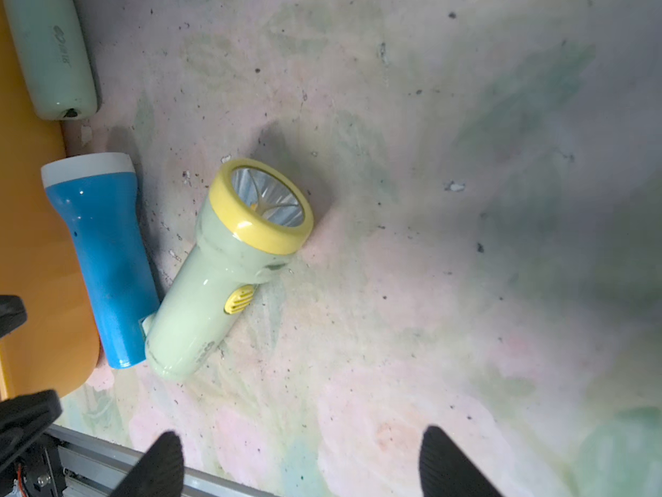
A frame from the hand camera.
Prompt: Say the depth of the spot at (100, 105). [inches] Round it.
Response: about 9 inches

Prompt: What is the distance between the spot at (100, 105) and the spot at (540, 431), measured point to point? [inches] Round it.
Response: about 11 inches

Prompt: As seen in the photo, which lies farther from the camera: the spot at (405, 282) or the spot at (279, 467)?
Response: the spot at (279, 467)

Prompt: How far away does the spot at (581, 67) sit from the point where this was shot? [inches] Round it.
Response: about 5 inches

Prompt: Please determine whether the spot at (540, 431) is closer to the camera than the spot at (146, 60).
Response: yes

Prompt: Not the pixel distance, the real one: how far is the spot at (405, 282) from the spot at (581, 67)? [inches] Round it.
Response: about 4 inches

Prompt: How far from the spot at (146, 60) is the spot at (596, 184)? [inches] Round it.
Response: about 9 inches

Prompt: Quick one: depth of the spot at (596, 184)? [inches] Round it.
Response: about 5 inches

